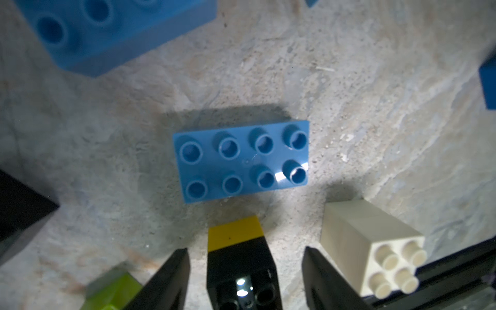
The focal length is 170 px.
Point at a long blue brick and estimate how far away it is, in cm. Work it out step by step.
Pixel: (242, 160)
Endpoints: (178, 168), (309, 153)
Span in pixels = √((309 - 178)² + (168 - 153)²) = 132 px
True span ≈ 6.3 cm
Distance = focal length · true span / span in pixels = 170 · 6.3 / 132 = 8.1 cm
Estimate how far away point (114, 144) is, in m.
0.09
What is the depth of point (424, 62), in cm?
10.7
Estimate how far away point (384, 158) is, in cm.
11.9
